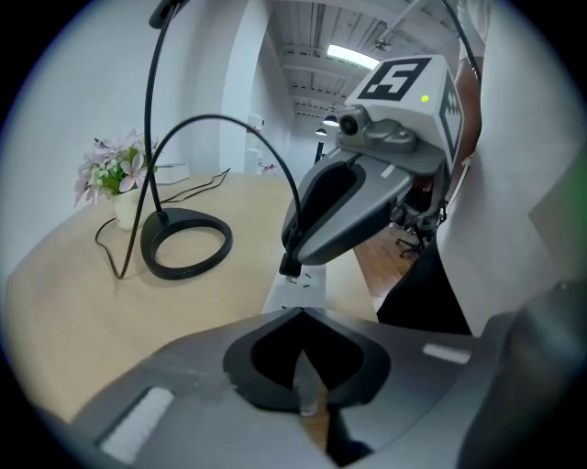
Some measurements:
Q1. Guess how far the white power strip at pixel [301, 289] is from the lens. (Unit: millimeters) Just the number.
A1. 131

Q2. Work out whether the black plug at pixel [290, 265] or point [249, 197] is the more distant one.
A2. point [249, 197]

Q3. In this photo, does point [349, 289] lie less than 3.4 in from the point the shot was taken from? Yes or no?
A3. No.

